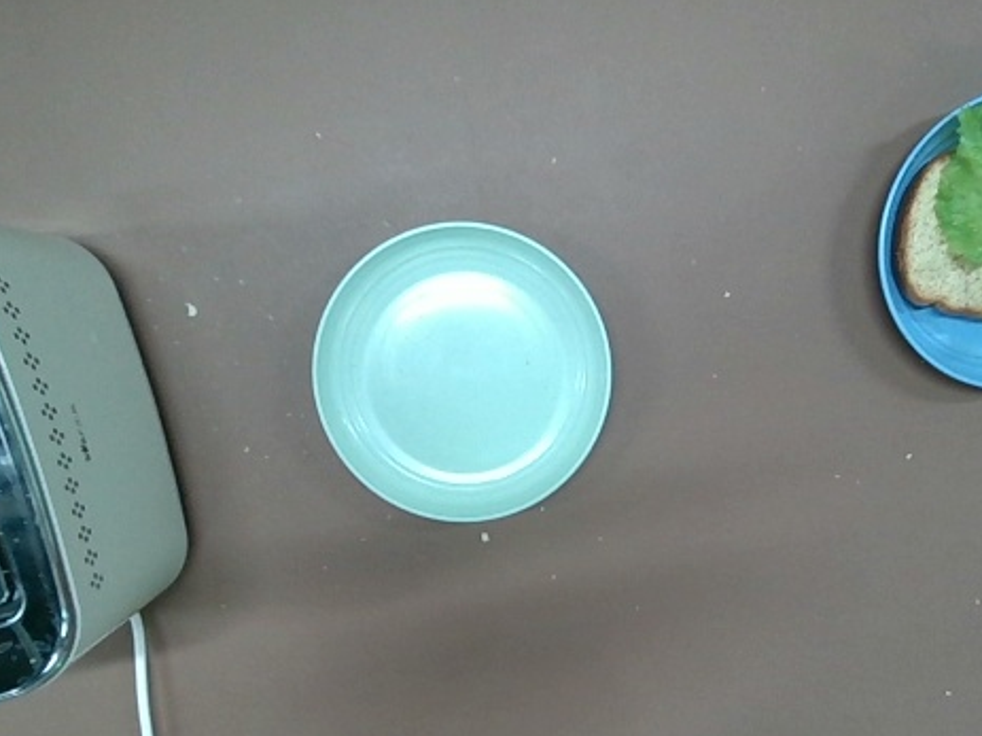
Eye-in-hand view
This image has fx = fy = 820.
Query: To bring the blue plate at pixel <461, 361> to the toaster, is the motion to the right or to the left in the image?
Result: left
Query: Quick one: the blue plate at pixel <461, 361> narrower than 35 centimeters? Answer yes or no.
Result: yes
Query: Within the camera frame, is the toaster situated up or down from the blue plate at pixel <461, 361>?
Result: down
